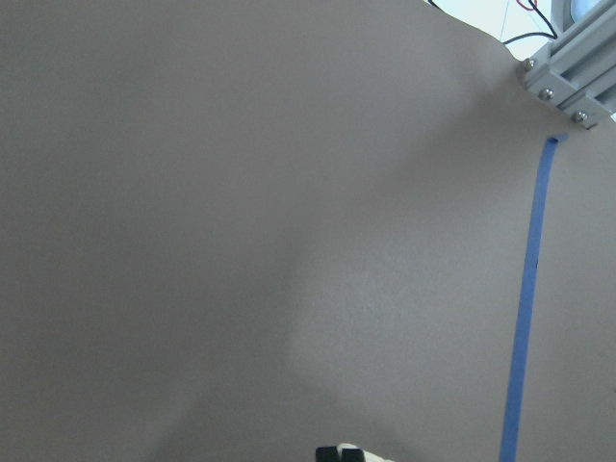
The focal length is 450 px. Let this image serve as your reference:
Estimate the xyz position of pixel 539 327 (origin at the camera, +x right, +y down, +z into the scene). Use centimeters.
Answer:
(13.8, 5.6, 26.7)

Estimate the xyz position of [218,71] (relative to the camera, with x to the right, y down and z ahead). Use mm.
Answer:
(-50, -91, 250)

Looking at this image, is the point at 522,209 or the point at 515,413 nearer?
the point at 515,413

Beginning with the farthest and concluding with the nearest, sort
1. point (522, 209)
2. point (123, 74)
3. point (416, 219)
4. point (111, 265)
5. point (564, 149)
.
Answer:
1. point (564, 149)
2. point (522, 209)
3. point (416, 219)
4. point (123, 74)
5. point (111, 265)

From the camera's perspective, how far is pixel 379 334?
229 millimetres

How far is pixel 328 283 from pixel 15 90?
6.87 inches

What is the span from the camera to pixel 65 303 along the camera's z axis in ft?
0.606

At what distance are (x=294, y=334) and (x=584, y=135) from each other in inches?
11.24

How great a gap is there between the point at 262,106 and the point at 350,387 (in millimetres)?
157

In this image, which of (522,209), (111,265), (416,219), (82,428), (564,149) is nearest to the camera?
(82,428)

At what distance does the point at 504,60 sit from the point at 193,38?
234mm

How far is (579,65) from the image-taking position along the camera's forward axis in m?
0.308

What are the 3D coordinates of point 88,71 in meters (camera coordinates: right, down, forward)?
(-0.110, -0.081, 0.224)

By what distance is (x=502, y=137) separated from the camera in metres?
0.313

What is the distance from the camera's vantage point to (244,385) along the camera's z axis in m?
0.198

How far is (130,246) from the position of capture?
0.661 feet

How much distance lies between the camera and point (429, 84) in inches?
12.05

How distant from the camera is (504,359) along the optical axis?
0.250 metres

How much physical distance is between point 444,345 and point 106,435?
166 mm

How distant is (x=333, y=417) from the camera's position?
0.206 metres

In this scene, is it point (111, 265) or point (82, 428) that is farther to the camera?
point (111, 265)

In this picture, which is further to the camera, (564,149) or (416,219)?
(564,149)
